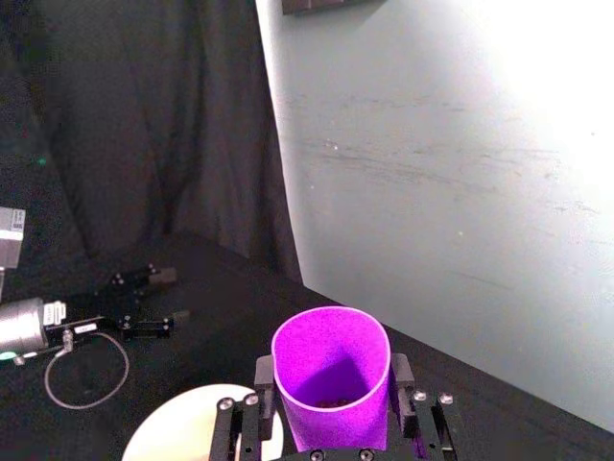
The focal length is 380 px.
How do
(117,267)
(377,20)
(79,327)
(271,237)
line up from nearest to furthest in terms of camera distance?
1. (79,327)
2. (377,20)
3. (117,267)
4. (271,237)

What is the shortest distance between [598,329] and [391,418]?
456 mm

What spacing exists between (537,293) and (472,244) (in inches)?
5.57

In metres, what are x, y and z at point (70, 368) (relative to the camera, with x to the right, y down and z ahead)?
(-0.326, 0.190, 0.518)

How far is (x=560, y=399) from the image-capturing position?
0.72 m

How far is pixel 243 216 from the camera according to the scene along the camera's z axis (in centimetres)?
103.5

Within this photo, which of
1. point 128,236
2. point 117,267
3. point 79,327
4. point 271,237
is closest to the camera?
point 79,327

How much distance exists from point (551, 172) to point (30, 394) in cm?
82.0

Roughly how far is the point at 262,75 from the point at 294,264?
0.48m

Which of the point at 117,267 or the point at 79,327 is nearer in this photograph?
the point at 79,327

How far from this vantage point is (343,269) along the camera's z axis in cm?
103.3

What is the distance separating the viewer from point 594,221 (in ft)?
1.93

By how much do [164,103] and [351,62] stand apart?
428 mm

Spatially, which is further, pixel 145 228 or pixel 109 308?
pixel 145 228

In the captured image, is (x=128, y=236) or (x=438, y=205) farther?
(x=128, y=236)

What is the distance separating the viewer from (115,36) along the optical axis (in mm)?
756

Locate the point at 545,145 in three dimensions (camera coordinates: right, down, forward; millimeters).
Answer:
(383, -137, 600)

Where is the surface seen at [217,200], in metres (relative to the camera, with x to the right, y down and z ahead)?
(-0.238, -0.083, 1.010)

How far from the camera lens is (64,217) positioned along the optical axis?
0.79 metres

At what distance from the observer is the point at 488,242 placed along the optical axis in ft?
2.35

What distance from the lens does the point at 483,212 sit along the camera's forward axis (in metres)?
0.71

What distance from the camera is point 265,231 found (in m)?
1.02

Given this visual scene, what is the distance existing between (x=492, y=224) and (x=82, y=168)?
2.720 feet
